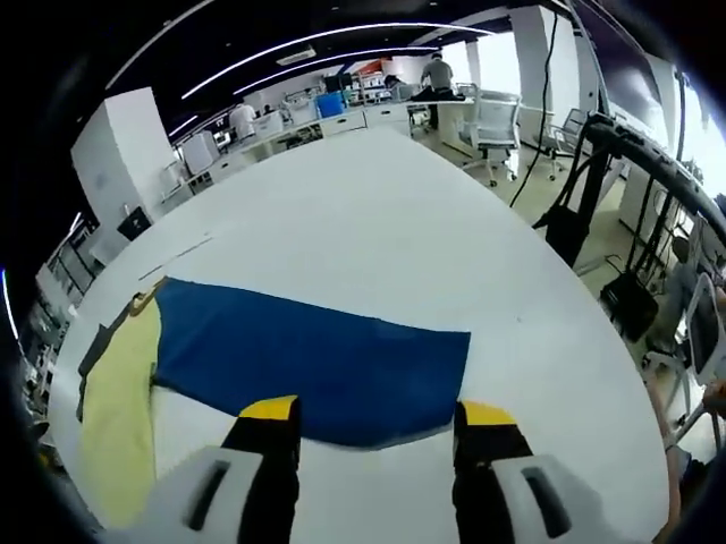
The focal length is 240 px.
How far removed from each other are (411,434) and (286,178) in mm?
586

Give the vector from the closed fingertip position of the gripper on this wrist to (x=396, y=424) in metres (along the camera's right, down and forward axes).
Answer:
(0.002, 0.025, 0.000)

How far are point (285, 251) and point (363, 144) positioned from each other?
1.606 feet

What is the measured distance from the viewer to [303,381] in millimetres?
157

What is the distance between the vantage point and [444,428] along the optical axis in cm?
12.1

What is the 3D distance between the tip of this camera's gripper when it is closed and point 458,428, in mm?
51

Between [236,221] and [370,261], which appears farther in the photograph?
[236,221]

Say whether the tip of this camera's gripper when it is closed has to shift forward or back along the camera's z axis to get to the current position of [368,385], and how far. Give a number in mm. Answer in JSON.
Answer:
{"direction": "forward", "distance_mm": 20}

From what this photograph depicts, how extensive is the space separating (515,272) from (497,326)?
65 millimetres

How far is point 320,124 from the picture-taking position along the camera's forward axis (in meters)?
1.674

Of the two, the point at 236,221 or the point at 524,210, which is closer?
the point at 236,221

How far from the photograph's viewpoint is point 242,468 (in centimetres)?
4.8

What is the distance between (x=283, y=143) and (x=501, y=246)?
4.587 m

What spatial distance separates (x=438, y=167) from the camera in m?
0.379

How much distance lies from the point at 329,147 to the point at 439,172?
0.458m

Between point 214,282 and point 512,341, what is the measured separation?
34.2 cm

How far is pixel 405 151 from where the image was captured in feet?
1.556

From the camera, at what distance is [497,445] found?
6.3cm

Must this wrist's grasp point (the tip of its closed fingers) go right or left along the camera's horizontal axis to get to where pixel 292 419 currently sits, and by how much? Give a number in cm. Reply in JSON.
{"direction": "left", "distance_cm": 4.5}

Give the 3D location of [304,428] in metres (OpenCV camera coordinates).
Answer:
(-0.046, 0.090, 0.133)

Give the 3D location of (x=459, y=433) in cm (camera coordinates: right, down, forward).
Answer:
(3.3, 5.5, 7.7)

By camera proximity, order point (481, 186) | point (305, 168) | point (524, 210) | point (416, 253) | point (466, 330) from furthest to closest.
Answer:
point (524, 210) → point (305, 168) → point (481, 186) → point (416, 253) → point (466, 330)

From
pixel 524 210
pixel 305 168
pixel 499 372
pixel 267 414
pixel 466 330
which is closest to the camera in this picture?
pixel 267 414

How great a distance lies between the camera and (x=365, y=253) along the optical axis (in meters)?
0.246

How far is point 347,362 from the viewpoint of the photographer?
163mm

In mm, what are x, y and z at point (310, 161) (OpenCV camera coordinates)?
(-178, -361, 573)
